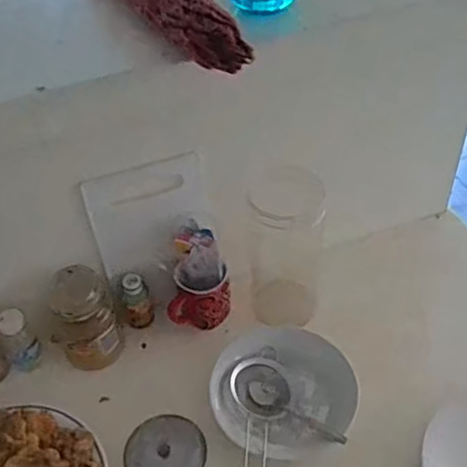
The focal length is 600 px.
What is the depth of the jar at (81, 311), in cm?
74.3
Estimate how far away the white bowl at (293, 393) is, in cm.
69.4
